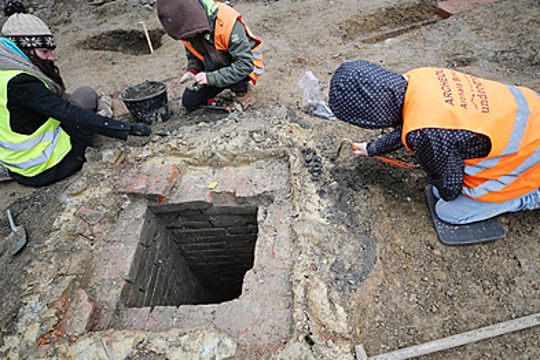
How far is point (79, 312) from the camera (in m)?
2.00
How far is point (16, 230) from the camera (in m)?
2.57
